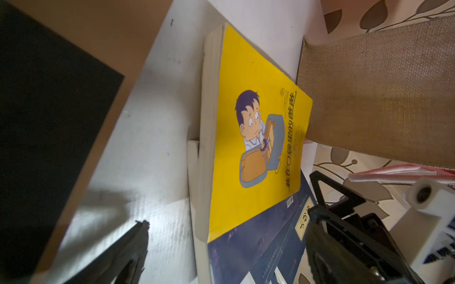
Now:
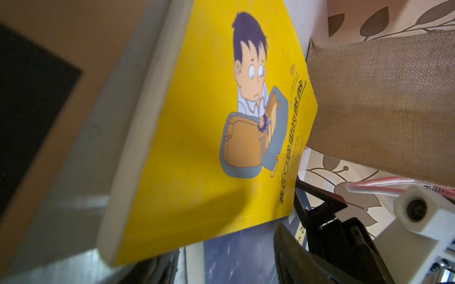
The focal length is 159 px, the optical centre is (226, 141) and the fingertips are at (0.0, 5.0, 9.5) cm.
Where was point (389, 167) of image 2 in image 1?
[381, 152]
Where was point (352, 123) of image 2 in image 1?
[346, 113]
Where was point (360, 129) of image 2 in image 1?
[353, 118]
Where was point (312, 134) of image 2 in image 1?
[310, 126]
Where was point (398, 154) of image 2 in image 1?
[389, 140]
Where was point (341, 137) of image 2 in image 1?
[336, 127]
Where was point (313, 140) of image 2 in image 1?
[311, 131]
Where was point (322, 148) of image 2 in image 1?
[319, 138]
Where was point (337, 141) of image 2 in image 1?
[332, 130]
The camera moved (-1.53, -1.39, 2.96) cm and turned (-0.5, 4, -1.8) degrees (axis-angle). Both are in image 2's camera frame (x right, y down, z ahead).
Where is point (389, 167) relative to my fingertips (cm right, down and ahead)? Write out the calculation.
Same point in image 1: (381, 152)
Lens distortion: small
Without the rotation = (381, 152) rotated by (0.5, -4, 1.8) degrees = (360, 154)
Parallax in x = 360 − 389 = -29 px
Pixels from centre = 360 − 226 = 134 px
Depth = (focal length × move right − pixels from centre × move ahead) ÷ parallax = (159 × (-1.53) − 134 × 2.96) ÷ (-29) = (-243.27 − 396.64) ÷ (-29) = -639.91 ÷ (-29) = 22.1 cm
Right of the camera ≈ 22.7 cm
Down from the camera ≈ 3.4 cm
Offset = (right, down, depth) − fingertips = (22.7, 3.4, 22.1) − (0.0, 5.0, 9.5) = (22.7, -1.6, 12.6) cm
Between the fingers? no
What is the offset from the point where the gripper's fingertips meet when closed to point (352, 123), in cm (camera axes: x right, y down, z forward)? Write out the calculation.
Same point in image 1: (346, 113)
Lens distortion: small
Without the rotation = (346, 113) rotated by (0.5, -4, 1.8) degrees = (330, 116)
Parallax in x = 330 − 352 = -22 px
Pixels from centre = 330 − 226 = 104 px
Depth = (focal length × move right − pixels from centre × move ahead) ÷ parallax = (159 × (-1.53) − 104 × 2.96) ÷ (-22) = (-243.27 − 307.84) ÷ (-22) = -551.11 ÷ (-22) = 25.1 cm
Right of the camera ≈ 19.9 cm
Down from the camera ≈ -2.6 cm
Offset = (right, down, depth) − fingertips = (19.9, -2.6, 25.1) − (0.0, 5.0, 9.5) = (19.9, -7.6, 15.6) cm
Between the fingers? no
